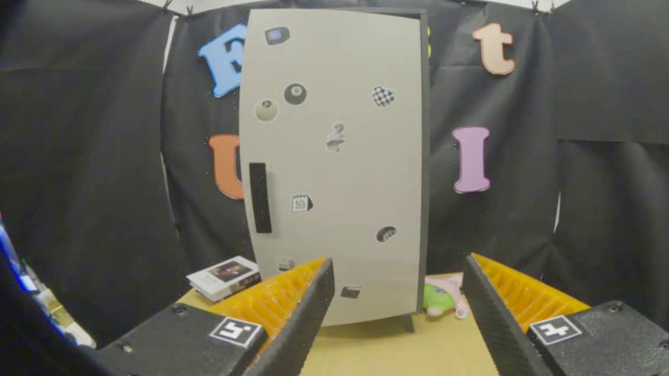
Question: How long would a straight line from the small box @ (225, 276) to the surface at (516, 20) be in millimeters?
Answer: 1562 mm

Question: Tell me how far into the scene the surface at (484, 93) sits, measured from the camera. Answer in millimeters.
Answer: 851 mm

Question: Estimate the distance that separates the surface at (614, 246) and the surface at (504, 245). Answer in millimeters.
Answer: 479 mm

